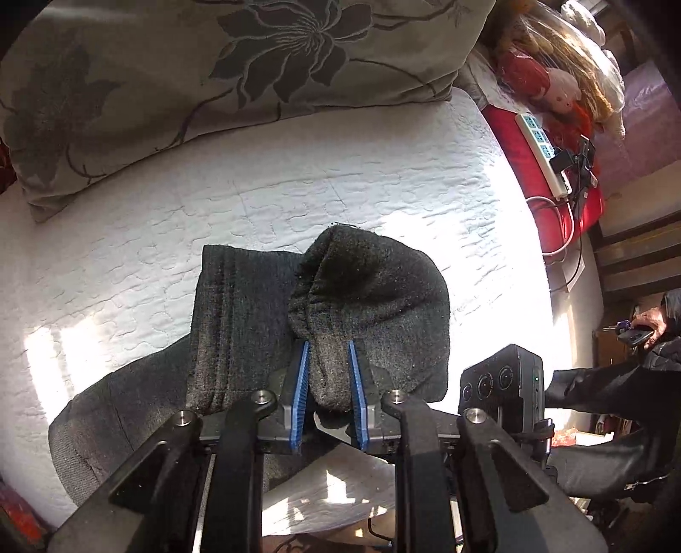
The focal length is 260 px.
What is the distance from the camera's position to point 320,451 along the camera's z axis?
0.579 ft

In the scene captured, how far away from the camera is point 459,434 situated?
6.6 centimetres

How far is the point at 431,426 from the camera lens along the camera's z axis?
0.214 feet

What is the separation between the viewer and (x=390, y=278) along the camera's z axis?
13.4cm

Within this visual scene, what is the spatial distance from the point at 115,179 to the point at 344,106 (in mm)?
290

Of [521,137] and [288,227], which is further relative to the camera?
[521,137]

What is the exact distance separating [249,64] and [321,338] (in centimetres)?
25.9

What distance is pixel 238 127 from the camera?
0.242 m

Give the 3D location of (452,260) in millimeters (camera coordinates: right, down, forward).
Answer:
(148, -23, 287)

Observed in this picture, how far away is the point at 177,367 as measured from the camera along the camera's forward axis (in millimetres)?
149

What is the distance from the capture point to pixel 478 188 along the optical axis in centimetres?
31.9

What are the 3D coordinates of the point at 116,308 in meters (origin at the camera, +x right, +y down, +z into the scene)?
(-0.197, 0.027, 0.186)

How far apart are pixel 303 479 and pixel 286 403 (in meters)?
0.206

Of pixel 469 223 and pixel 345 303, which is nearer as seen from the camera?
pixel 345 303

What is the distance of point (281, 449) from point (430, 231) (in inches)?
10.89

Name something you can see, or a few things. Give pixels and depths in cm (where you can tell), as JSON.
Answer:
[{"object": "big pillow", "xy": [238, 81], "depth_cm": 19.8}, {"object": "white bumpy bed cover", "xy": [383, 187], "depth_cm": 27.7}, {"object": "white power strip", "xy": [543, 149]}, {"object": "doll", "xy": [549, 81]}]

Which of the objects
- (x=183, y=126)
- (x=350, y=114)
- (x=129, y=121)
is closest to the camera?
(x=129, y=121)

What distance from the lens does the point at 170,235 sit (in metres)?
0.210
